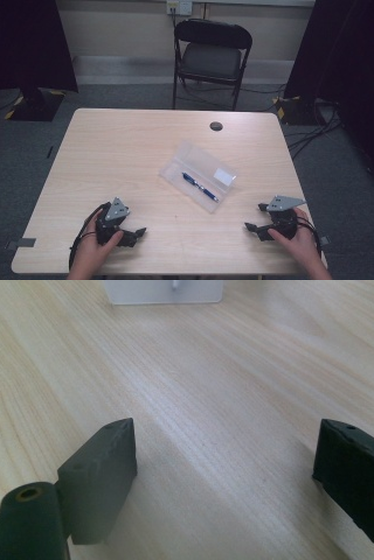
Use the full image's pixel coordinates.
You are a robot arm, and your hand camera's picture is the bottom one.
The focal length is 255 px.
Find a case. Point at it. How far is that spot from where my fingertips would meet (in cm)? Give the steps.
Where the fingertips would meet: at (223, 434), depth ≈ 11.2 cm
Case: at (164, 292), depth ≈ 15.1 cm
Ahead = object depth − fingertip depth = 15.1 − 11.2 = 3.9 cm
Right of the fingertips ≈ -3.2 cm
Down from the fingertips ≈ -8.3 cm
Straight-line distance = √(ahead² + right² + down²) = √(3.9² + (-3.2)² + (-8.3)²) = 9.7 cm
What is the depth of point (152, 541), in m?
0.09
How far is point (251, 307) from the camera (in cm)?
15.6
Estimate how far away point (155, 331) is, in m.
0.15
